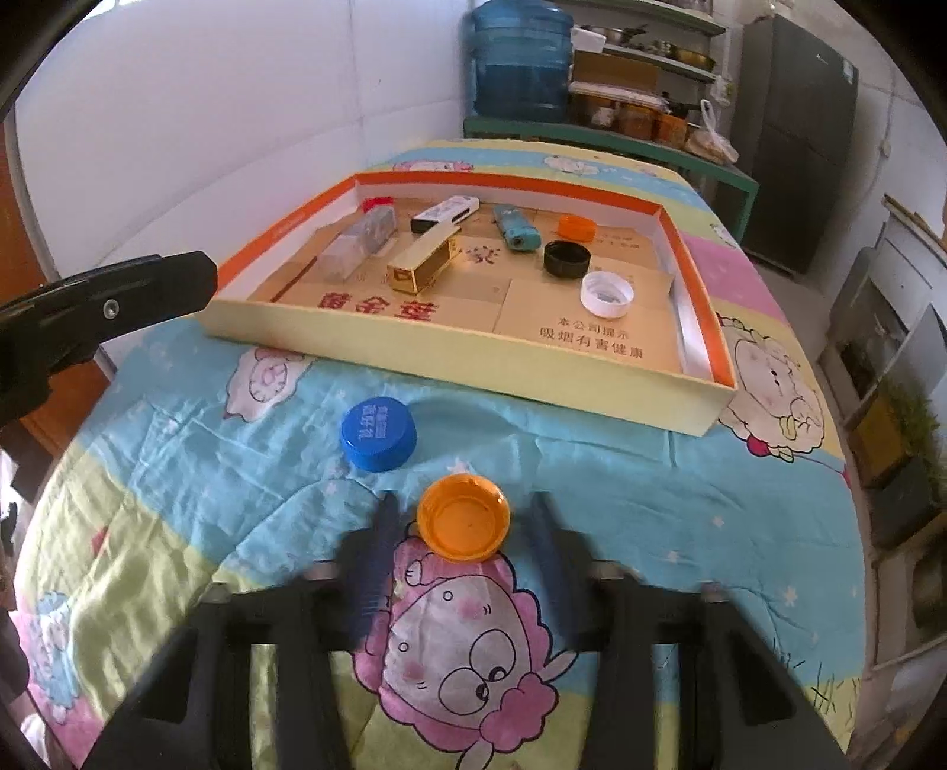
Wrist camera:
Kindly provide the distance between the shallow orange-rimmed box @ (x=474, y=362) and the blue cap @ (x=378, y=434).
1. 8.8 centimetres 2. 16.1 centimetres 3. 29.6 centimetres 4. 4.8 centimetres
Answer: 4. 4.8 centimetres
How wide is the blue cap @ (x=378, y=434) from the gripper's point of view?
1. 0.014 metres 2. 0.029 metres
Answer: 2. 0.029 metres
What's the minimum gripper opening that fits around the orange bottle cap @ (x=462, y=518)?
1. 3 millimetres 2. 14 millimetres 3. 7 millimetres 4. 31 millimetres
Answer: 4. 31 millimetres
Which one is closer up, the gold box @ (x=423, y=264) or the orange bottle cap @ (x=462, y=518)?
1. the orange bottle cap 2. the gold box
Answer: 1. the orange bottle cap
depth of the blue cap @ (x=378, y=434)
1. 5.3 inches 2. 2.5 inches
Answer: 1. 5.3 inches
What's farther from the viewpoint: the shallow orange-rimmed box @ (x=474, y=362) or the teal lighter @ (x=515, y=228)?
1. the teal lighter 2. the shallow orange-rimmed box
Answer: 1. the teal lighter
